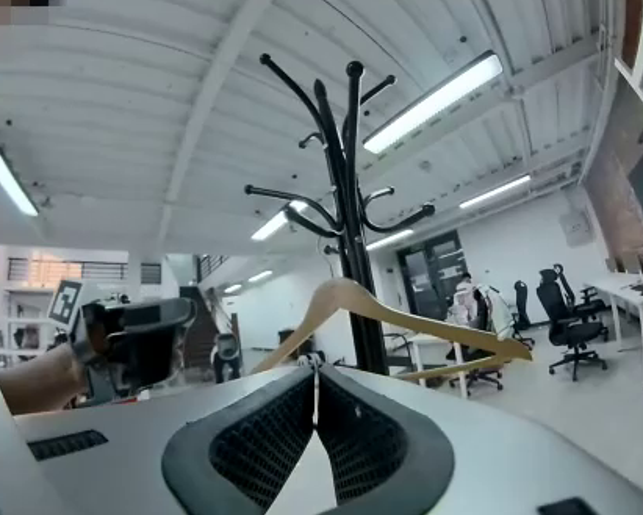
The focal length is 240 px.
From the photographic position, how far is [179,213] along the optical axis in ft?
9.653

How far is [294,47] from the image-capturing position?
4.053 ft

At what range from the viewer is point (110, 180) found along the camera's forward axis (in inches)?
78.55

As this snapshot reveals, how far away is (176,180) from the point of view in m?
2.018

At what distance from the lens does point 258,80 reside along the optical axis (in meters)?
1.429

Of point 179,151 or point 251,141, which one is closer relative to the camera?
point 179,151

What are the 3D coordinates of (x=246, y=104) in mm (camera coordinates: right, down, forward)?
(-587, -1215, 1610)

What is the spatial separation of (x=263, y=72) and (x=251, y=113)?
1.295 ft

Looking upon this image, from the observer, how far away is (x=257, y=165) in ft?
7.833

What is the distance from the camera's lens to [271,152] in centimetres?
223.6

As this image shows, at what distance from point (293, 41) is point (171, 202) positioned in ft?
6.916

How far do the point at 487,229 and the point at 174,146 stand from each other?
17.644 ft

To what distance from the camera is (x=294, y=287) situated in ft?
16.154

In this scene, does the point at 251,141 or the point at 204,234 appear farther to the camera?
the point at 204,234

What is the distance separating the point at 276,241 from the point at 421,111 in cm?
357.7

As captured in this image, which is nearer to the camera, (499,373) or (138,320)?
(138,320)

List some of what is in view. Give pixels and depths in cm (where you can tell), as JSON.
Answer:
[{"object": "rack", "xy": [349, 215], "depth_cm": 36.8}, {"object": "hanger", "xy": [409, 321]}]

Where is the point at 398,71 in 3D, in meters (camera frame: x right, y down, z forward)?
(0.605, -1.435, 1.496)
